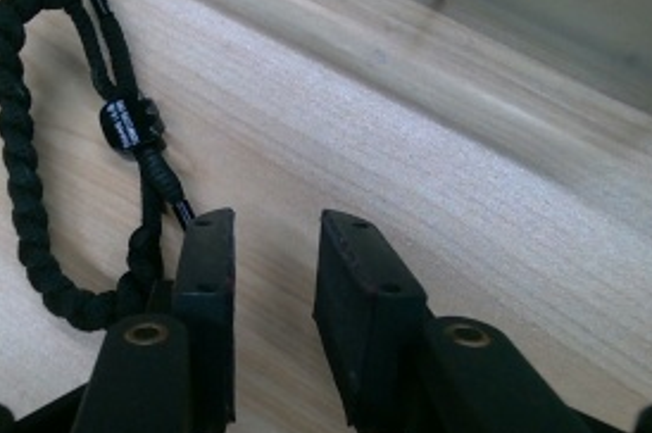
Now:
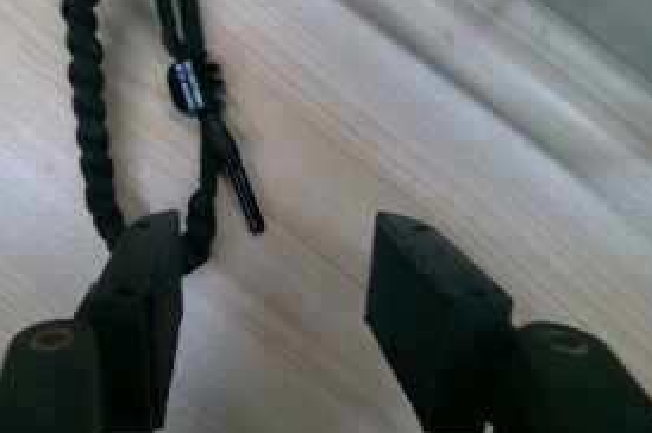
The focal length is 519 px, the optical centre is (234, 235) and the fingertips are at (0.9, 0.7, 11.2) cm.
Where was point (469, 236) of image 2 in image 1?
[439, 248]
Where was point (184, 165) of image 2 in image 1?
[126, 210]
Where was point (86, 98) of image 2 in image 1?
[15, 144]
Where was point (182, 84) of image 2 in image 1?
[115, 123]
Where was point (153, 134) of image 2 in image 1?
[91, 182]
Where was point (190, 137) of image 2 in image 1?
[130, 180]
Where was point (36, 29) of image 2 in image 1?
out of view
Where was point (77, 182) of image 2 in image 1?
[9, 238]
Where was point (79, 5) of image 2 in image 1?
[3, 49]
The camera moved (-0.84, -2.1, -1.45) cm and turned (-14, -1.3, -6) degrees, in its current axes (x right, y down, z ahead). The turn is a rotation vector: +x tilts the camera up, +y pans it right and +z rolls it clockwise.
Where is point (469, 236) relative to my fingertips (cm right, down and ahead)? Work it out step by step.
Same point in image 1: (439, 248)
Lens distortion: small
Without the rotation = (439, 248) rotated by (14, 1.3, 6) degrees = (461, 142)
Parallax in y = 142 - 236 = -94 px
Pixels from centre = 142 - 235 = -93 px
Depth = (focal length * move down - pixels from centre * move ahead) / parallax = (519 * (-2.1) - (-93) * (-1.45)) / (-94) = (-1089.9 - 134.85) / (-94) = -1224.75 / (-94) = 13.0 cm
Right of the camera = (x - centre x) * depth / focal length = (469 - 234) * 13.0 / 519 = 5.9 cm
Down from the camera = (y - centre y) * depth / focal length = (236 - 235) * 13.0 / 519 = 0.0 cm
Offset = (right, down, depth) - fingertips = (5.9, 0.0, 13.0) - (0.9, 0.7, 11.2) = (5.0, -0.7, 1.8) cm
Is that point where the fingertips would close? no
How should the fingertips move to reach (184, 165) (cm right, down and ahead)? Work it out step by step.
Same point in image 1: (126, 210)
Lens distortion: small
Without the rotation = (126, 210) rotated by (14, 1.3, 6) degrees = (144, 68)
Parallax in y = 68 - 165 = -97 px
Pixels from centre = 68 - 235 = -167 px
Depth = (focal length * move down - pixels from centre * move ahead) / parallax = (519 * (-2.1) - (-167) * (-1.45)) / (-97) = (-1089.9 - 242.15) / (-97) = -1332.05 / (-97) = 13.7 cm
Right of the camera = (x - centre x) * depth / focal length = (184 - 234) * 13.7 / 519 = -1.3 cm
Down from the camera = (y - centre y) * depth / focal length = (165 - 235) * 13.7 / 519 = -1.8 cm
Offset = (right, down, depth) - fingertips = (-1.3, -1.8, 13.7) - (0.9, 0.7, 11.2) = (-2.2, -2.5, 2.5) cm
Is that point where the fingertips would close? no
